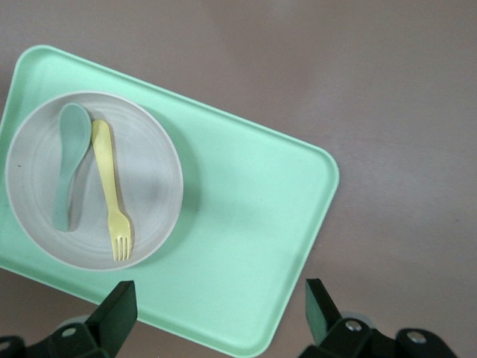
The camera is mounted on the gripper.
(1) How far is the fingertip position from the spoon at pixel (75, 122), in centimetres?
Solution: 25.3
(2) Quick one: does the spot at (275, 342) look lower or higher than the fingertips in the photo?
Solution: lower
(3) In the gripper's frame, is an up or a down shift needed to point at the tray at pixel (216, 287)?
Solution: down
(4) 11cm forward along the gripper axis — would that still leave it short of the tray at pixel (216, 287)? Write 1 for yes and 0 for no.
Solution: 1
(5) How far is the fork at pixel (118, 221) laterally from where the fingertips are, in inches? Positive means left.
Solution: +5.1
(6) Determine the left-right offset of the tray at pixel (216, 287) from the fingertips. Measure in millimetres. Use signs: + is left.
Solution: +16
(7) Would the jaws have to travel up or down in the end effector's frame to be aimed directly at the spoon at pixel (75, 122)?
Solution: up
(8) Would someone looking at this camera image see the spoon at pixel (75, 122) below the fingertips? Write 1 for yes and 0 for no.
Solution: 0
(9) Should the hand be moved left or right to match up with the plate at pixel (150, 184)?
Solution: left
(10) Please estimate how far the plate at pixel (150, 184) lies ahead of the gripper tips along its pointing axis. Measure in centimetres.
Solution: 17.3
